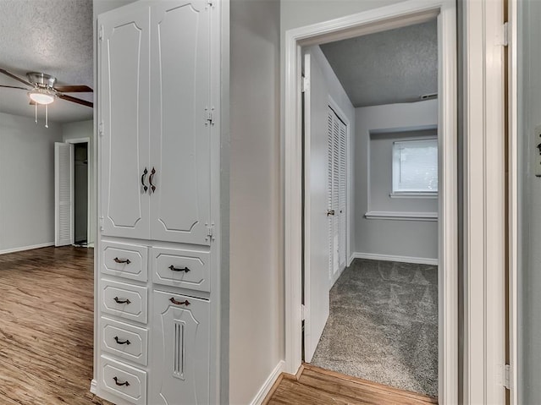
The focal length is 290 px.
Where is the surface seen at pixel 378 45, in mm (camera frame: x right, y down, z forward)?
(1033, -1512, 2760)

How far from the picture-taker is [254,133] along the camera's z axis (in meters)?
1.51

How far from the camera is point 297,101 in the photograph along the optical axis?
5.88 ft

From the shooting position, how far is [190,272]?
1.33 meters

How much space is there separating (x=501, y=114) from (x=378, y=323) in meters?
1.92

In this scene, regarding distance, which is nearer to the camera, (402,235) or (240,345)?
(240,345)

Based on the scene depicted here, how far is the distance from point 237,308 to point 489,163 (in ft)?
4.33

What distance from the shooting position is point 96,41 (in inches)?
63.4

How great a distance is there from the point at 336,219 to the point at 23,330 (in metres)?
3.20

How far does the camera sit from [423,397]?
1.64 metres

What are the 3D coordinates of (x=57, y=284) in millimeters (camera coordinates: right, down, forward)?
(-2654, 1022, 3568)

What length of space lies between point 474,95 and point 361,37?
1688mm

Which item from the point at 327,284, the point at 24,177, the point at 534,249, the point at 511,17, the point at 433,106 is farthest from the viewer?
the point at 24,177

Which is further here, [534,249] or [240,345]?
[240,345]

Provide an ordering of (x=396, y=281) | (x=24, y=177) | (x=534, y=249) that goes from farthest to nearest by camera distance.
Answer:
1. (x=24, y=177)
2. (x=396, y=281)
3. (x=534, y=249)

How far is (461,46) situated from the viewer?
1388 mm

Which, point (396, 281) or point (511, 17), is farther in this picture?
point (396, 281)

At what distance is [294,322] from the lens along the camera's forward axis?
181 cm

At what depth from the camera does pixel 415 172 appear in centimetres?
482

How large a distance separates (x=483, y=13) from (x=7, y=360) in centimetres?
344

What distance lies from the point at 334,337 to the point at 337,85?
2.82 m

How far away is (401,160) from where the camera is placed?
16.1 feet

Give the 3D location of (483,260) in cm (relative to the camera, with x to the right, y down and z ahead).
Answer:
(96, 26, 129)
